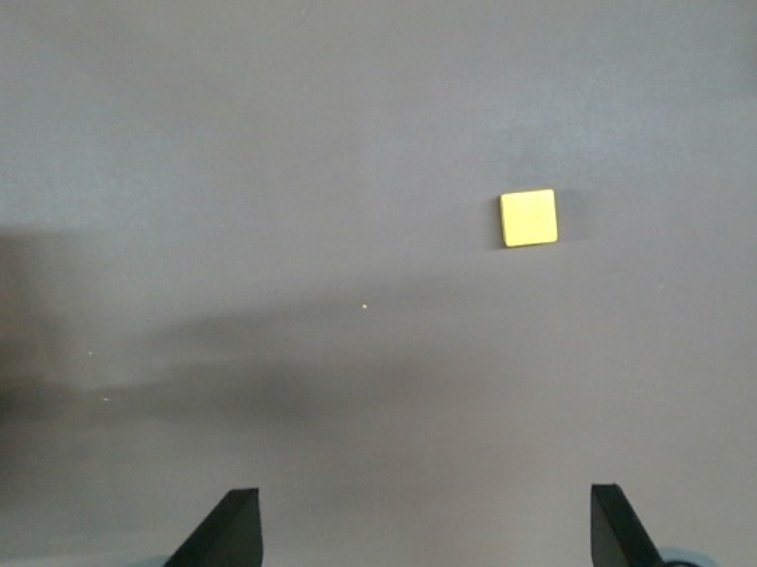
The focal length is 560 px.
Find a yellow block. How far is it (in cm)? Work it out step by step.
Position in the image: (528, 210)
Edge pixels: (501, 220), (556, 215)
Size in the image = √((556 - 501)² + (220 - 215)²) = 55 px
Physical size ≈ 5.2 cm
Depth = focal length · physical size / size in the image = 560 · 5.2 / 55 = 52.9 cm
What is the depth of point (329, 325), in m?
0.599
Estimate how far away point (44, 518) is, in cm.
64.8
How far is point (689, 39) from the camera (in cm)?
53.8
